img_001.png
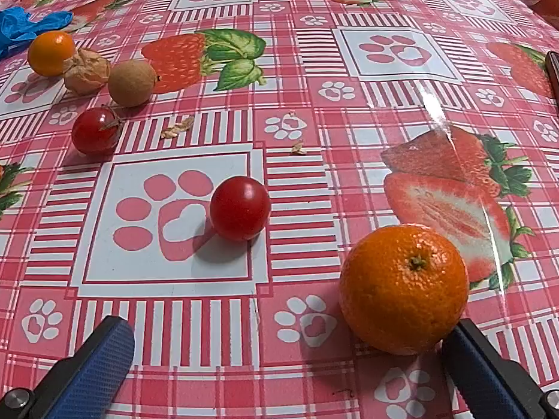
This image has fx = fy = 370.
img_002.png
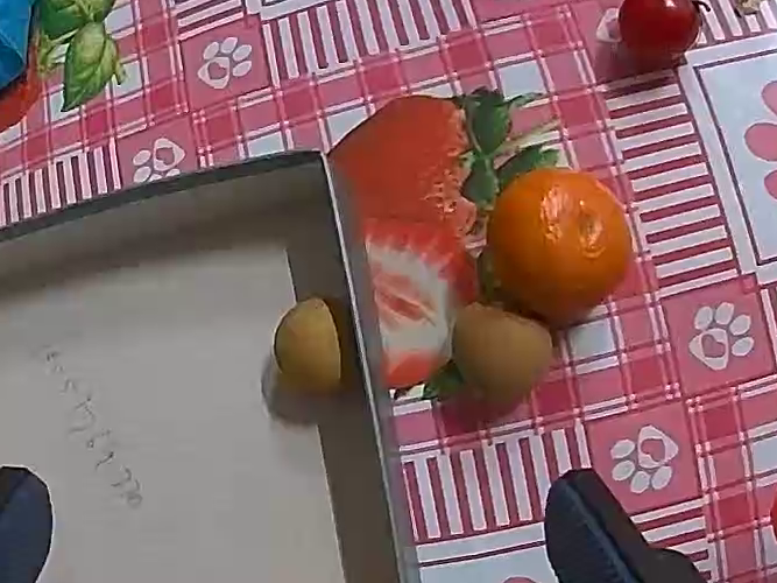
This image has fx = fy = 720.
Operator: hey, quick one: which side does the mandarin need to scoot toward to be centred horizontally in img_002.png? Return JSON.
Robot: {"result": "left"}
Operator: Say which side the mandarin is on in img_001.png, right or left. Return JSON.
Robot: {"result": "right"}
